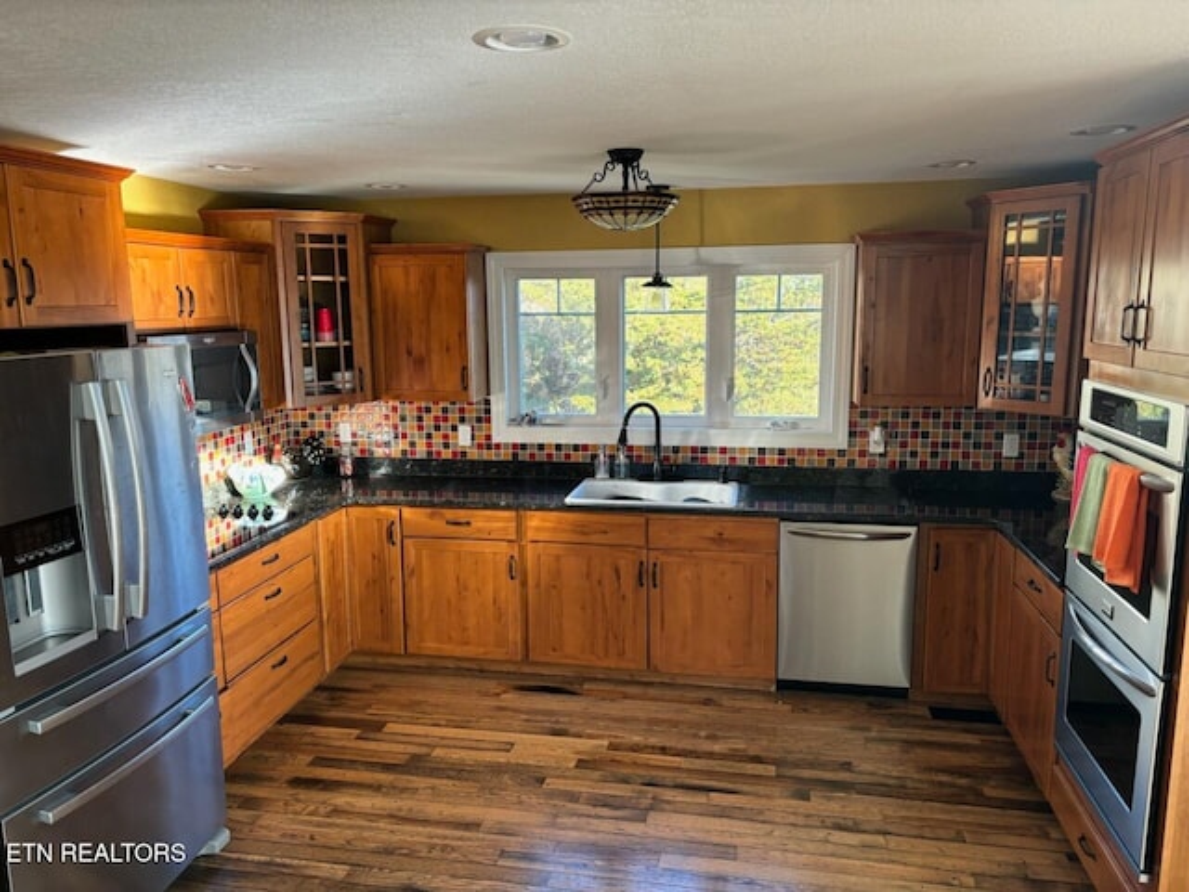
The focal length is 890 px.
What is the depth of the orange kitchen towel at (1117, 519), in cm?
228.1
